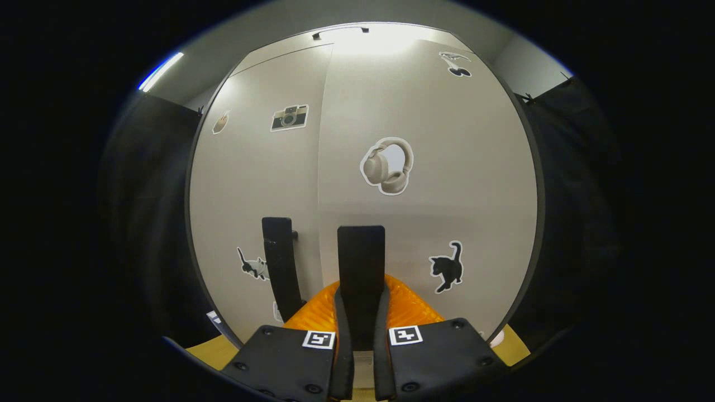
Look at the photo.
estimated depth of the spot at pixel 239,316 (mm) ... 188
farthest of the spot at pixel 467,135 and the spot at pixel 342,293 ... spot at pixel 467,135
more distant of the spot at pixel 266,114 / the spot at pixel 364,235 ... spot at pixel 266,114
